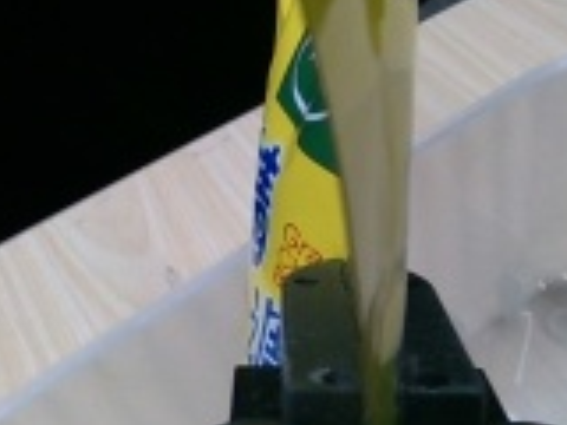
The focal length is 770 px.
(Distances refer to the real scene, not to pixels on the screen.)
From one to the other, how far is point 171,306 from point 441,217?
9.0cm

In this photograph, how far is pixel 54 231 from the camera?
351mm

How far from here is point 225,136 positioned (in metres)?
0.37

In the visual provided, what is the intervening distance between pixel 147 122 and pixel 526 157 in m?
0.77

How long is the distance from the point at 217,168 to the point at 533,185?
0.16 meters

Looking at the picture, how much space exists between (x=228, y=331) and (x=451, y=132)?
0.274 ft

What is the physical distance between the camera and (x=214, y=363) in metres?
0.21

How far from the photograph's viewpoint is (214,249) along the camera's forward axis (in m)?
0.33

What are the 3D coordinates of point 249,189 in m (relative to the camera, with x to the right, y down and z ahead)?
(-0.015, -0.010, 0.345)

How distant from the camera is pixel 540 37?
0.38 meters

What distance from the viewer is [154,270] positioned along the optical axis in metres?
0.32

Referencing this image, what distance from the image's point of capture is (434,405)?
0.07m

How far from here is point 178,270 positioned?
1.052 feet

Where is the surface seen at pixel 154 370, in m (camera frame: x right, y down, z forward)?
(-0.034, 0.042, 0.201)

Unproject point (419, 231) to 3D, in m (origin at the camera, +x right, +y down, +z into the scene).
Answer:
(0.041, 0.006, 0.234)

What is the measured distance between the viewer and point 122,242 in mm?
338
